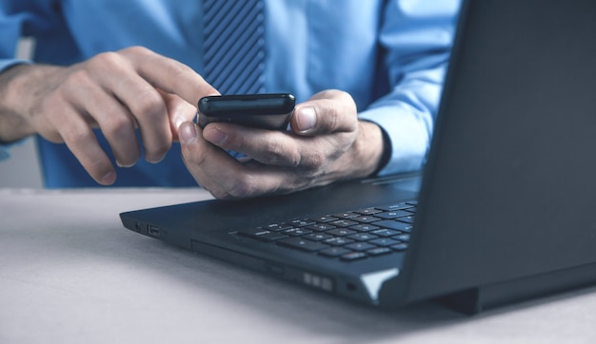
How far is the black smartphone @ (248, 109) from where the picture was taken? It's roughly 72.8 centimeters from the lens.
